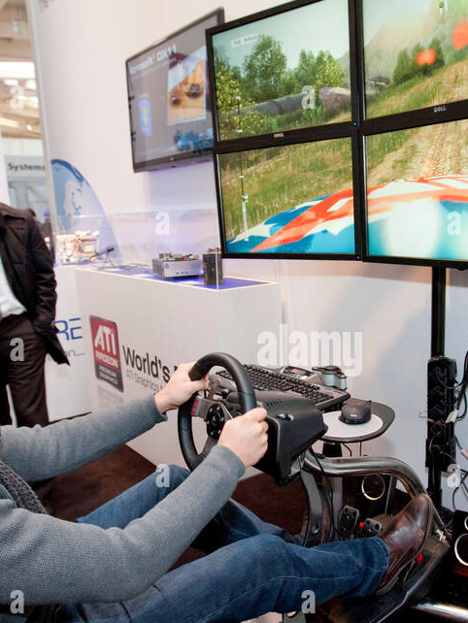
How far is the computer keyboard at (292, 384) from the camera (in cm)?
178.1
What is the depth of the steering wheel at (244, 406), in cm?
139.7
